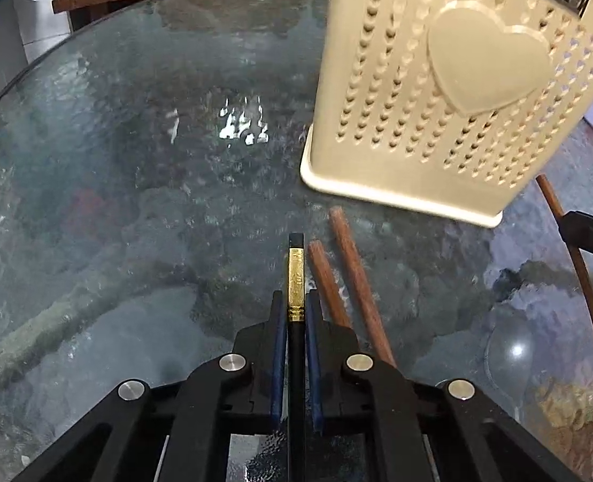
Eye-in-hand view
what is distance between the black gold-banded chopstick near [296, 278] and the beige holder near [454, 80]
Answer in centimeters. 10.4
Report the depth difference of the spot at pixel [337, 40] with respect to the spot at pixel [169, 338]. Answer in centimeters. -2.3
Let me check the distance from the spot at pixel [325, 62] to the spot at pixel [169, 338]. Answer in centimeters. 13.6
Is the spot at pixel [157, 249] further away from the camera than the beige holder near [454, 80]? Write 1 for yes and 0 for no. 1
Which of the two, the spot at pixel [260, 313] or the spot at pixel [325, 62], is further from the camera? spot at pixel [260, 313]
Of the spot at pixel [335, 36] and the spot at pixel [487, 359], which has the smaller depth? spot at pixel [335, 36]
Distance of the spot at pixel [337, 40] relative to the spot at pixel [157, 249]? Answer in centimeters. 12.7
